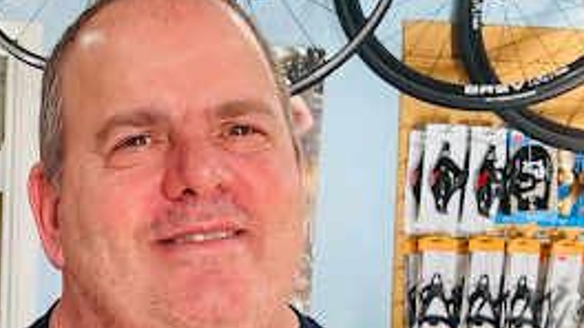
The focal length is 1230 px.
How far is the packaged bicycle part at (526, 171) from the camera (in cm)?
381.6
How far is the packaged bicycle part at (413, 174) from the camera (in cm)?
378.7
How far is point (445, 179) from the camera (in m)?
3.783
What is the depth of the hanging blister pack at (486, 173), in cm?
380.5
